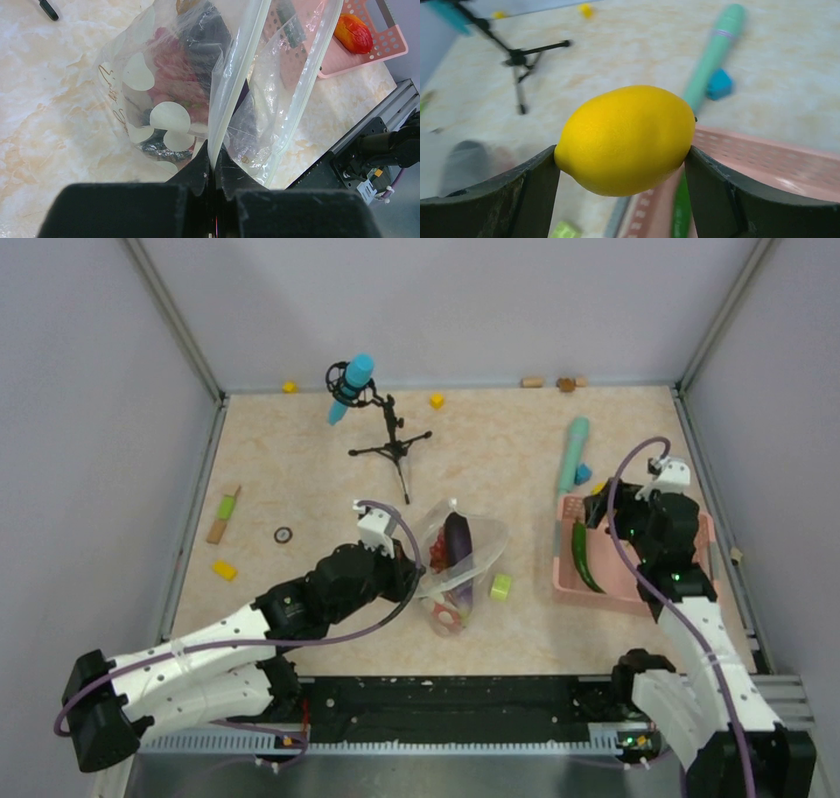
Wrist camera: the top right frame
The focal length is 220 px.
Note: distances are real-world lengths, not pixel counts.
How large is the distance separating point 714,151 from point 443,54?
0.942 m

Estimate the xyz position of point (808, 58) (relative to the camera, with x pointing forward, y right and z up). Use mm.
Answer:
(322, 265, 88)

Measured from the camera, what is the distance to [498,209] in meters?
0.072

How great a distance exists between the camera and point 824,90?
296mm

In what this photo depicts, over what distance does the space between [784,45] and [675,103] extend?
327 mm

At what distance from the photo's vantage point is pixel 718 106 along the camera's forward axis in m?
0.335

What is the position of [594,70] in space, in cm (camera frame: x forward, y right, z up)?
(45.9, -7.4, 10.1)

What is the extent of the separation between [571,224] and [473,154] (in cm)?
16.7

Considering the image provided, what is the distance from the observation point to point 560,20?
1.925 ft

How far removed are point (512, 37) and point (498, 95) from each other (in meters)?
0.211

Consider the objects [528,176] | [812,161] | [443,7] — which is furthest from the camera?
[443,7]

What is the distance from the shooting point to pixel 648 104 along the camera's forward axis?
11.7 cm

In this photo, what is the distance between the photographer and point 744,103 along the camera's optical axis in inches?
12.77

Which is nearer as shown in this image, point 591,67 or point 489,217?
point 489,217

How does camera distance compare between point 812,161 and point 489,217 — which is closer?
point 489,217

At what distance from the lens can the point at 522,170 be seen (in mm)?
97

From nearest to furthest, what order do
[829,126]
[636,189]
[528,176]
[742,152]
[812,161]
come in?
1. [528,176]
2. [636,189]
3. [812,161]
4. [742,152]
5. [829,126]

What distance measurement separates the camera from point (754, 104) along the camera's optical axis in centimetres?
31.8

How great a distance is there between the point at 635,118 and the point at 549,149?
5.7cm

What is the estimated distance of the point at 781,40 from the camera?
13.77 inches

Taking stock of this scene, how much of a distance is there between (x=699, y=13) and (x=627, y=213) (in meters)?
0.391

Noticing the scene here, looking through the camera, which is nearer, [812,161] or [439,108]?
[812,161]

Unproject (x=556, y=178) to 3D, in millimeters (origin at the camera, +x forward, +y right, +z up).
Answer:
(131, -44, -35)
